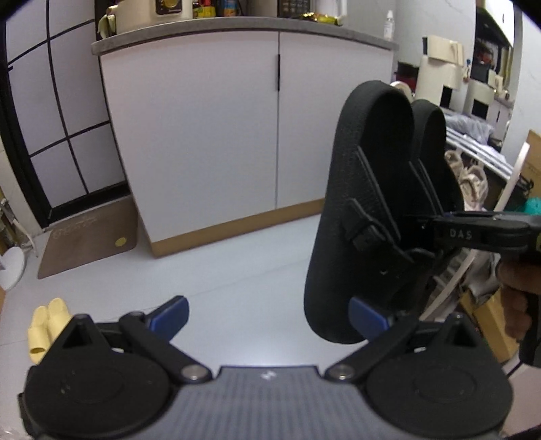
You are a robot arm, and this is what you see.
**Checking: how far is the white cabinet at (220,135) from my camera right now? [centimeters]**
It's 65.0 cm away.

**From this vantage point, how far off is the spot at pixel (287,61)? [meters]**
0.565 m from the camera.

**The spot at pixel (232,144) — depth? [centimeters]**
Looks like 68.4 cm.

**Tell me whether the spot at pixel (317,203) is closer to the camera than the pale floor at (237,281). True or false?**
false

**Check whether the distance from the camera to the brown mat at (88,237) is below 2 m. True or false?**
true

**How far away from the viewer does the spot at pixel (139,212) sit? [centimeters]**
Looks like 69.3 cm.

